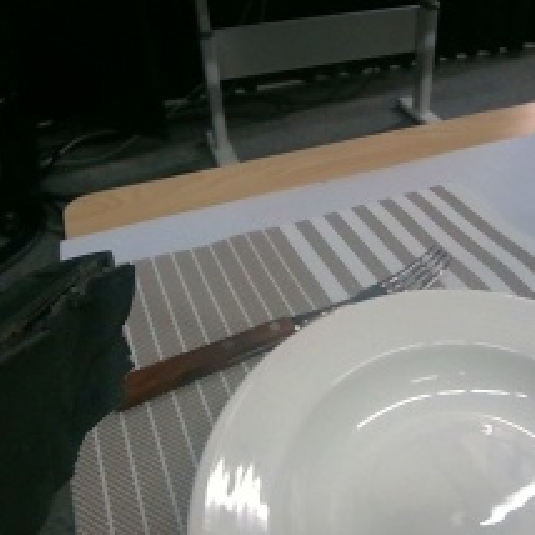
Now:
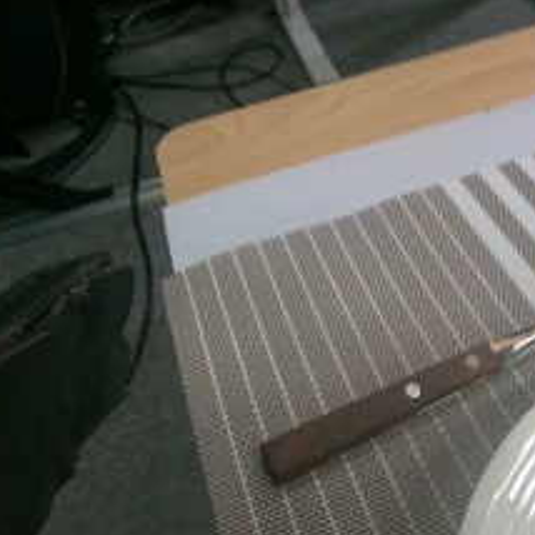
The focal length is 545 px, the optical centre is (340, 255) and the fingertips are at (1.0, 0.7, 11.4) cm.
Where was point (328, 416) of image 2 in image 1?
[163, 363]
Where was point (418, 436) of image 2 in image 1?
[230, 378]
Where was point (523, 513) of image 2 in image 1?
[272, 401]
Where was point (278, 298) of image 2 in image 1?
[141, 296]
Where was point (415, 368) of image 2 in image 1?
[234, 333]
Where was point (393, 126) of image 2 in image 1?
[258, 196]
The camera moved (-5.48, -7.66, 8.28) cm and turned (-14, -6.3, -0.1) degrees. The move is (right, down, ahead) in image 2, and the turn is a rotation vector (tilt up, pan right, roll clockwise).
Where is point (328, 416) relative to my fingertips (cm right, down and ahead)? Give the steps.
Same point in image 1: (163, 363)
Lens distortion: small
Without the rotation = (163, 363) rotated by (14, 6.3, 0.1) degrees = (230, 227)
Disparity in y = 227 - 416 = -189 px
Pixels from centre = 227 - 255 = -28 px
Depth = (focal length * move down - pixels from centre * move ahead) / disparity = (545 * (-7.66) - (-28) * 8.28) / (-189) = (-4174.7 - (-231.84)) / (-189) = -3942.86 / (-189) = 20.9 cm
Right of the camera = (x - centre x) * depth / focal length = (328 - 340) * 20.9 / 545 = -0.5 cm
Down from the camera = (y - centre y) * depth / focal length = (416 - 255) * 20.9 / 545 = 6.2 cm
Offset = (right, down, depth) - fingertips = (-0.5, 6.2, 20.9) - (1.0, 0.7, 11.4) = (-1.5, 5.5, 9.5) cm
Between the fingers? no
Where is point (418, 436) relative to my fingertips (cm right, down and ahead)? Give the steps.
Same point in image 1: (230, 378)
Lens distortion: small
Without the rotation = (230, 378) rotated by (14, 6.3, 0.1) degrees = (293, 242)
Disparity in y = 242 - 436 = -194 px
Pixels from centre = 242 - 255 = -13 px
Depth = (focal length * move down - pixels from centre * move ahead) / disparity = (545 * (-7.66) - (-13) * 8.28) / (-194) = (-4174.7 - (-107.64)) / (-194) = -4067.06 / (-194) = 21.0 cm
Right of the camera = (x - centre x) * depth / focal length = (418 - 340) * 21.0 / 545 = 3.0 cm
Down from the camera = (y - centre y) * depth / focal length = (436 - 255) * 21.0 / 545 = 7.0 cm
Offset = (right, down, depth) - fingertips = (3.0, 7.0, 21.0) - (1.0, 0.7, 11.4) = (2.0, 6.3, 9.6) cm
Between the fingers? no
